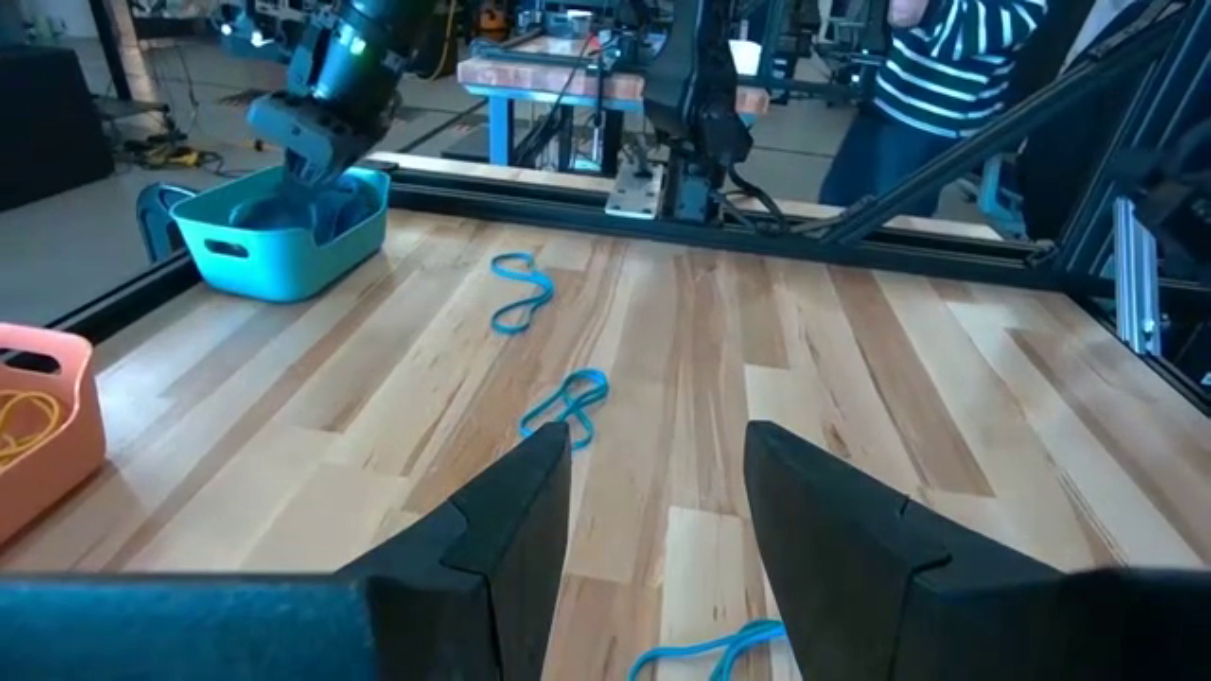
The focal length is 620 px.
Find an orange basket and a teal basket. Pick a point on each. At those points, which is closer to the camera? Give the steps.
Orange basket: at (52, 466), depth: about 26.0 cm
Teal basket: at (258, 263), depth: about 41.5 cm
Depths: 26.0 < 41.5
Closer to the camera: orange basket
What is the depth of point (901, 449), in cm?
35.6
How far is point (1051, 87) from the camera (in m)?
0.498
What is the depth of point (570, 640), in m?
0.239
